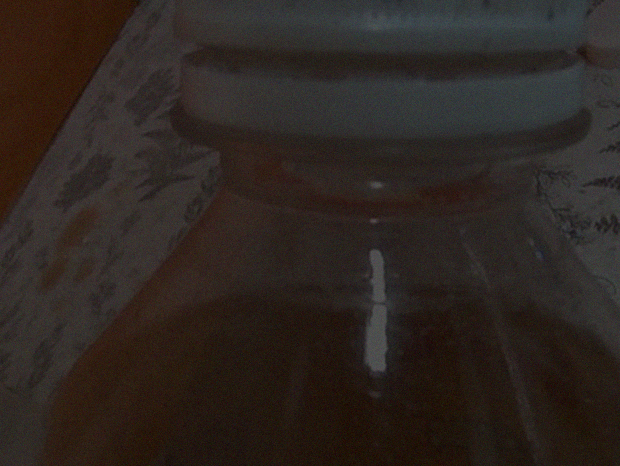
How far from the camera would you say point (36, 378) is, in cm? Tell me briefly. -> The depth is 41.5 centimetres.
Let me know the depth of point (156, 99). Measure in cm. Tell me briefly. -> 57.4 centimetres from the camera.
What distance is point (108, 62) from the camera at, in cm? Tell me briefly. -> Maybe 70.1 centimetres.
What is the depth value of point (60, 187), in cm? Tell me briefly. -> Depth: 57.5 centimetres.
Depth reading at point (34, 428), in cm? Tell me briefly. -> That's 28.2 centimetres.
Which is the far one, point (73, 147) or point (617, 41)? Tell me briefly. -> That would be point (73, 147).
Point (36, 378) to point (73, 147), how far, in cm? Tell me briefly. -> They're about 25.9 centimetres apart.
